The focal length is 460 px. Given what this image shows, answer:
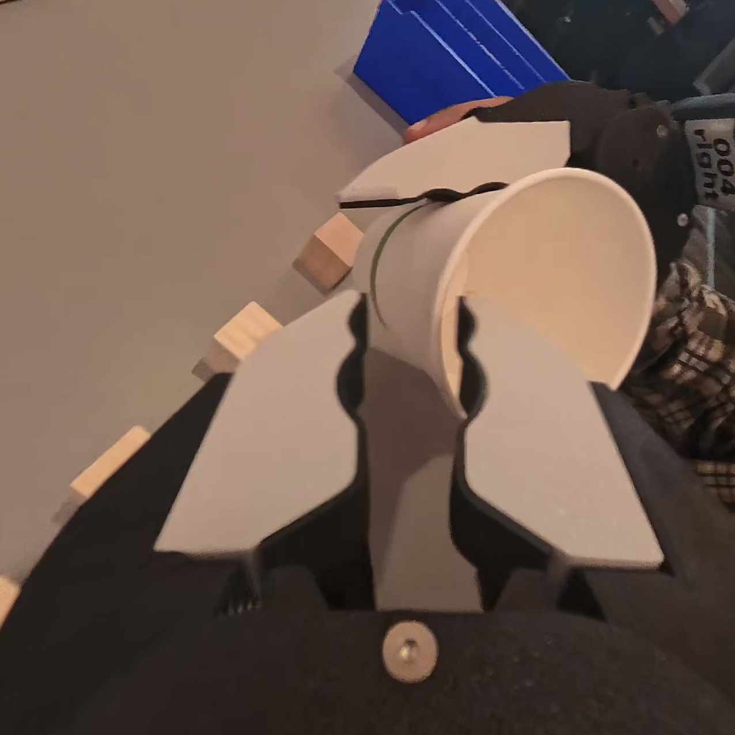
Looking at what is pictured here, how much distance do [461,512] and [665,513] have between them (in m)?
0.030

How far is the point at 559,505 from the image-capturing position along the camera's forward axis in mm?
68

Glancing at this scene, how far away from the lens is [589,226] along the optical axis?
0.147 m

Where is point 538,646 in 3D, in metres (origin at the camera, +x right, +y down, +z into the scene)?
(0.019, 0.030, 0.051)

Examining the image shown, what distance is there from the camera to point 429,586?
350mm

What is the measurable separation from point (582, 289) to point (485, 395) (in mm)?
99

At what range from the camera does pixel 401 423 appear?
388 millimetres

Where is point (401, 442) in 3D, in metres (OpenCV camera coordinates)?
(0.030, 0.059, 0.382)

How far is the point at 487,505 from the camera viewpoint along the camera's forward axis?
69 mm

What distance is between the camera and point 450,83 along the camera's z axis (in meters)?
0.470

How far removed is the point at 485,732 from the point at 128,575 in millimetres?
46

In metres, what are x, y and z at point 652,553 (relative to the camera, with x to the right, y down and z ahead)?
(0.039, 0.025, 0.062)

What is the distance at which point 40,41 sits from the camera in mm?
351

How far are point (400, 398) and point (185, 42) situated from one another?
37.3 cm

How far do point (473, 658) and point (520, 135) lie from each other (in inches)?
6.51

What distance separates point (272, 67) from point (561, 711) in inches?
21.53

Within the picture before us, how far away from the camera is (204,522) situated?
0.230 feet

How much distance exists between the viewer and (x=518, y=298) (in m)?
0.172
